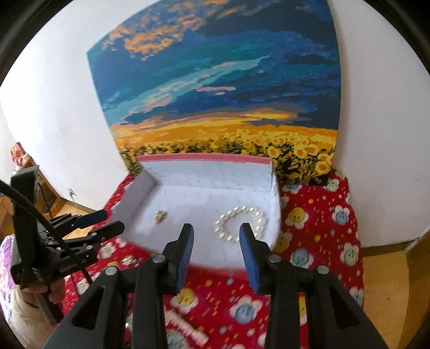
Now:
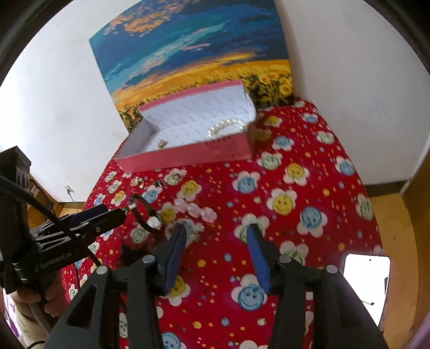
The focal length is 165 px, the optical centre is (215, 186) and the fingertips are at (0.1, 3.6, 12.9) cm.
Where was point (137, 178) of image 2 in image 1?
[131, 258]
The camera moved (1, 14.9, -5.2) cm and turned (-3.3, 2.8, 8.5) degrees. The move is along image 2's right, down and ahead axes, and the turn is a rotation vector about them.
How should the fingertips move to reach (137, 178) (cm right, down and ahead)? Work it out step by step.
Same point in image 1: (131, 258)
Lens distortion: too large to triangulate
Depth by eye ~ 29.7 cm
Right of the camera ~ -15.3 cm
Down from the camera ~ -1.5 cm
Offset = (right, down, depth) - fingertips = (-15.3, -1.5, 29.7) - (0.1, 3.6, 12.9) = (-15.4, -5.1, 16.8) cm
Between the fingers? no
